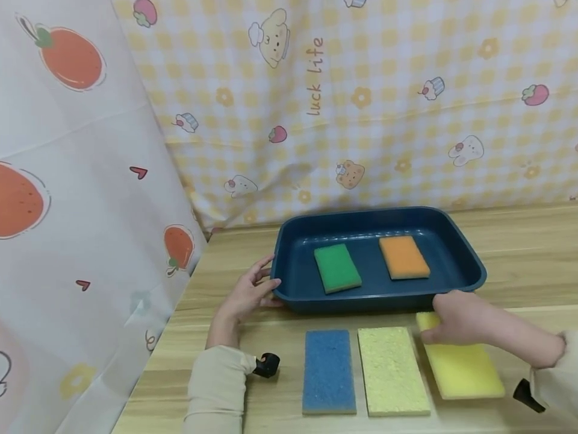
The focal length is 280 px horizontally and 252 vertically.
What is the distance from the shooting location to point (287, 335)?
1.472 ft

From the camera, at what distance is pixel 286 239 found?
653 mm

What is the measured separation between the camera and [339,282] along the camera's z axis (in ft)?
1.666

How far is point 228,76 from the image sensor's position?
47.6cm

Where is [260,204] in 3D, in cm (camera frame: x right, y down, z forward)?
(-6.8, -3.3, 69.8)

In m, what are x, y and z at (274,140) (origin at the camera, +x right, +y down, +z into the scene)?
(-0.029, -0.170, 0.566)

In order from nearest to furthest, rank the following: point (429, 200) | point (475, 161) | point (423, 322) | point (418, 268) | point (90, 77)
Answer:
point (423, 322) < point (90, 77) < point (418, 268) < point (475, 161) < point (429, 200)

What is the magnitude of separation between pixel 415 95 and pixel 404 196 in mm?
236

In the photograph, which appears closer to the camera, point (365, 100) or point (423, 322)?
point (423, 322)

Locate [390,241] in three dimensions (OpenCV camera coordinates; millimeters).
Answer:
(210, 56, 563)

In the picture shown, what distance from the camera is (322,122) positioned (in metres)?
0.557

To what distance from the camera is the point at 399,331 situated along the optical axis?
1.366 ft

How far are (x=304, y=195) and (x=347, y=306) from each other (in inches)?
11.70

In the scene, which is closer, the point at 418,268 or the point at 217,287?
the point at 418,268

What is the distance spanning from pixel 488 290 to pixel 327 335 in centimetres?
30.0

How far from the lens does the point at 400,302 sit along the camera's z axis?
1.485 feet

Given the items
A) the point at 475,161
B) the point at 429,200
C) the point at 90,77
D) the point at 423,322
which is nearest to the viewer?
the point at 423,322

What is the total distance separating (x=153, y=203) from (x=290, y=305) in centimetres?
32.1

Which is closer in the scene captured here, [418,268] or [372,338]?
[372,338]

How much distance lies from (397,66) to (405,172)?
225 mm

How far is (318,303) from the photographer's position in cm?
48.3

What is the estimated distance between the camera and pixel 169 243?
57.0 centimetres

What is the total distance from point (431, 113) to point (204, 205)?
1.740ft
